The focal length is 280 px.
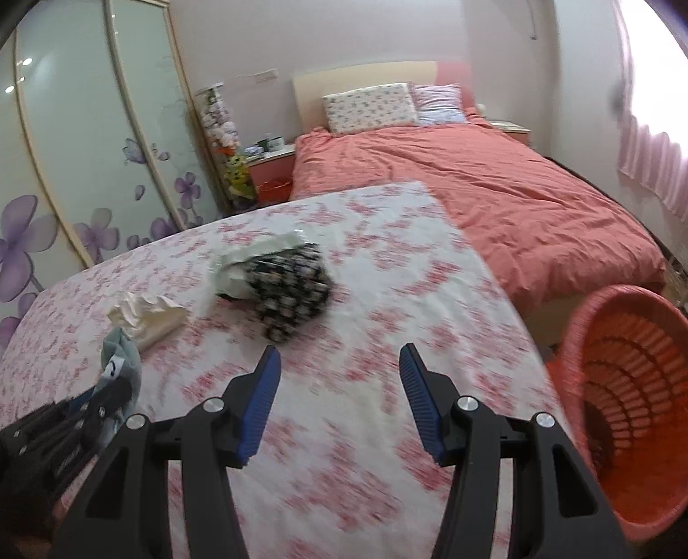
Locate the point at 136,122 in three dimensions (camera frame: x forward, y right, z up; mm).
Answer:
(1113, -1254, 962)

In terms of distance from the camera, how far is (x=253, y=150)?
1902mm

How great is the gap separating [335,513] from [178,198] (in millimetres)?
2016

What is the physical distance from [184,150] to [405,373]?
89.83 inches

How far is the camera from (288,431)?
0.535 ft

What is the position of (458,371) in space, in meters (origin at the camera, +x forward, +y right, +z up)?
(0.176, 0.081, -0.064)

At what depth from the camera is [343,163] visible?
1332mm

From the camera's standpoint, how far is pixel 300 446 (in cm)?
15.4

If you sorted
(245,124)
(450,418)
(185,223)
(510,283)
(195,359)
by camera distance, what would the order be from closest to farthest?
(450,418) < (195,359) < (510,283) < (185,223) < (245,124)

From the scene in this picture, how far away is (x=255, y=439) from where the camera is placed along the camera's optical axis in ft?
0.242

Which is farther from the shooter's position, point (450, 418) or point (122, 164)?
point (122, 164)

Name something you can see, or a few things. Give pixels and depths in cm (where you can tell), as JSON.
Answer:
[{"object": "orange plastic basket", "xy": [635, 397]}, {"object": "sock", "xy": [118, 356], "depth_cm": 14.7}, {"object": "coral cover", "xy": [500, 194], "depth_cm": 88.3}]

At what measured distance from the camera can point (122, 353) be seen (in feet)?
0.503

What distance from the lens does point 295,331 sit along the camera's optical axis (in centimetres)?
22.8

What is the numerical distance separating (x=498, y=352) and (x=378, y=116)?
2.052 meters

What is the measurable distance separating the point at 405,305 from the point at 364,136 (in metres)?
1.819

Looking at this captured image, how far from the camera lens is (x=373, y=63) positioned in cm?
174.6

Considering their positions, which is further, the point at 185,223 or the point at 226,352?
the point at 185,223
